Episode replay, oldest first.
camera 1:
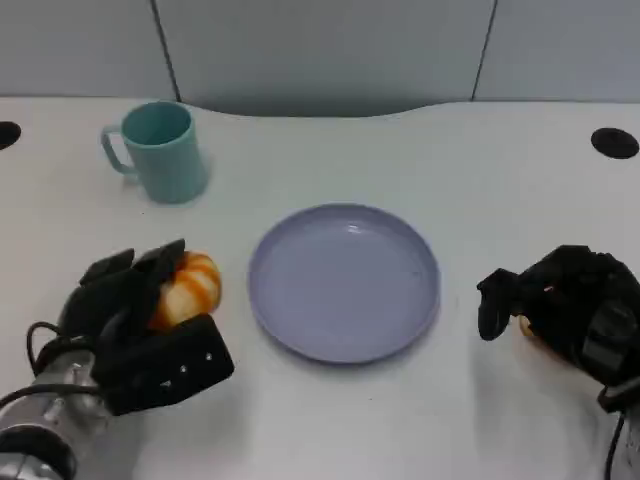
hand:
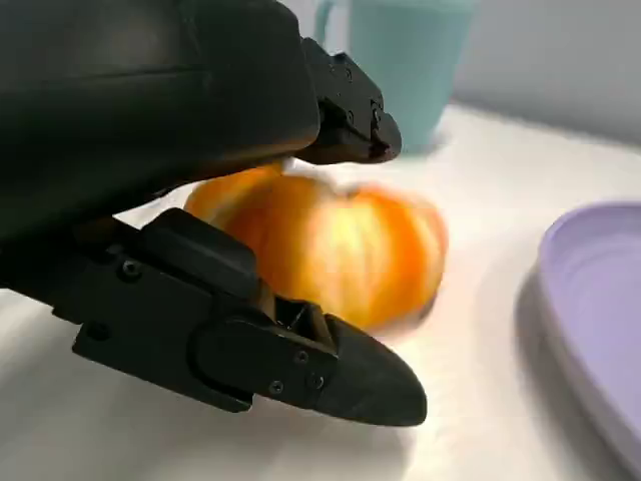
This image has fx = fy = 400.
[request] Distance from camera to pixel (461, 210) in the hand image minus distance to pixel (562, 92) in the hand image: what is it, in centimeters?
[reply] -13.5
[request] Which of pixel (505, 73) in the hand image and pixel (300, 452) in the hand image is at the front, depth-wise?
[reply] pixel (300, 452) in the hand image
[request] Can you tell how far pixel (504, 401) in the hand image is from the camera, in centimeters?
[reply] 13.8
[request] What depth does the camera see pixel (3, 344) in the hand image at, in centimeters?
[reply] 14.4
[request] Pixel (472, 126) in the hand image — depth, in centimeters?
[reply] 35.8
